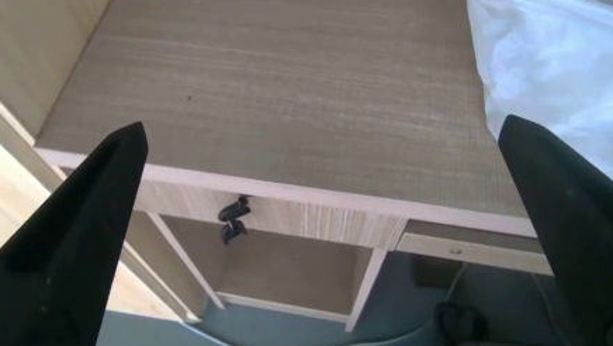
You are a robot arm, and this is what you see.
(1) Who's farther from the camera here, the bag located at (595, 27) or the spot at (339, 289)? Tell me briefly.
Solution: I think the spot at (339, 289).
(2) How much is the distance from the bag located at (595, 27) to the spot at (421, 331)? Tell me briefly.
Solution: That's roughly 813 millimetres.
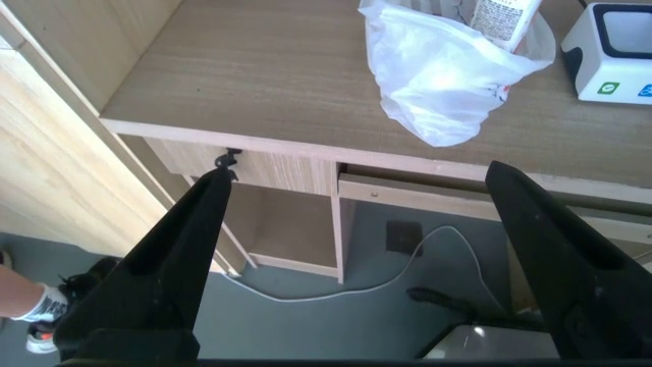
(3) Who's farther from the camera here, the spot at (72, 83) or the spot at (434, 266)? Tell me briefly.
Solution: I think the spot at (434, 266).
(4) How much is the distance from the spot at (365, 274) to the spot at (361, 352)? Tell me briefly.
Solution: That's roughly 216 millimetres.
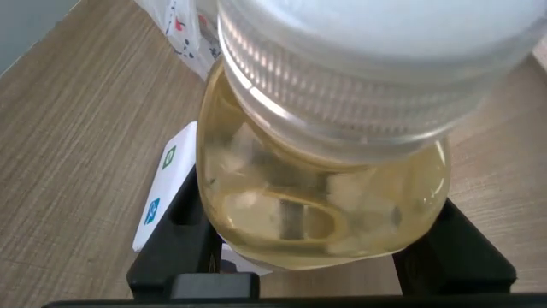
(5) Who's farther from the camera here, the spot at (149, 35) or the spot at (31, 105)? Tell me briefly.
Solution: I think the spot at (149, 35).
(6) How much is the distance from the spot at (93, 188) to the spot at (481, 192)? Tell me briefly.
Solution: That's roughly 427 millimetres.
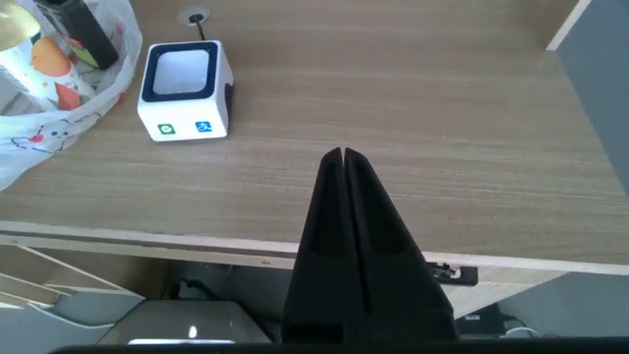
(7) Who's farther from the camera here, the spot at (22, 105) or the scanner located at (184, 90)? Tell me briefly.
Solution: I think the spot at (22, 105).
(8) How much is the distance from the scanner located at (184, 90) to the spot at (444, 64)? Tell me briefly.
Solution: That's roughly 371 millimetres.
